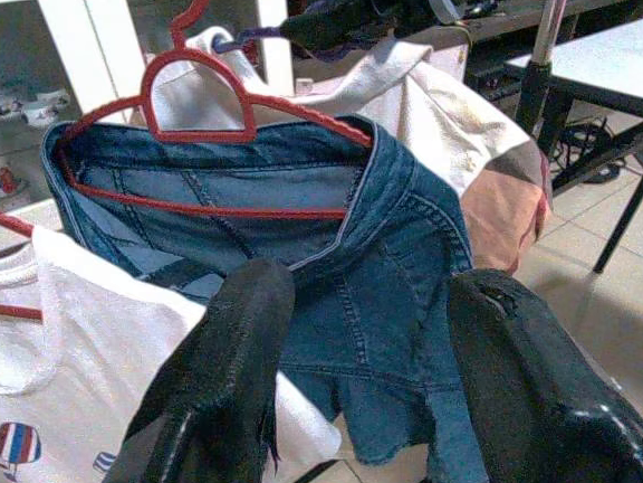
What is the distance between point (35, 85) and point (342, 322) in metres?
0.720

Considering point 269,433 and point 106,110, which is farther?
point 106,110

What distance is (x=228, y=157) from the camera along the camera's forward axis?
314mm

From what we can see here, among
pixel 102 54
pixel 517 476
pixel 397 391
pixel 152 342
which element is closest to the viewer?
pixel 517 476

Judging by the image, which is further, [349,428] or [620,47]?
[620,47]

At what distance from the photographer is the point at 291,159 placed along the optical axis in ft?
1.004

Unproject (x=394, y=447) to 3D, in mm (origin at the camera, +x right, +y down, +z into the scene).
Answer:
(72, 203, 441)

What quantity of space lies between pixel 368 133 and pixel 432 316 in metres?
0.153

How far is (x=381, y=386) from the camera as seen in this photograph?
1.333 feet

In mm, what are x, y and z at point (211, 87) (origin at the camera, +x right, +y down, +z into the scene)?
(-76, -107, 319)

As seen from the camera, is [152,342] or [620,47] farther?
[620,47]

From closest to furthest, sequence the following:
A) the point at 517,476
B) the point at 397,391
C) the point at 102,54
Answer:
1. the point at 517,476
2. the point at 397,391
3. the point at 102,54

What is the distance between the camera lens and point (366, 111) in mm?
368

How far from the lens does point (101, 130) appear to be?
1.054 ft

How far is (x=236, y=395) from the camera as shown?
0.206 ft

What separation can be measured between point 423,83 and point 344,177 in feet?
0.390

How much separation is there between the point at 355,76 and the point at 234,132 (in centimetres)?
11.0

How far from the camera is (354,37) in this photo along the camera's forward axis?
0.327 metres

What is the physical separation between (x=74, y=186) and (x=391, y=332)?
26.4 centimetres

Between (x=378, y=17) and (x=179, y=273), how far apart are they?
230 millimetres

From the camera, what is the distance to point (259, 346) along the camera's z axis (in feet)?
0.243

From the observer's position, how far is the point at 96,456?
0.336 meters

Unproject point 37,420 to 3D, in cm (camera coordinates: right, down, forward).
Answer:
(-20.0, 12.6, 31.9)
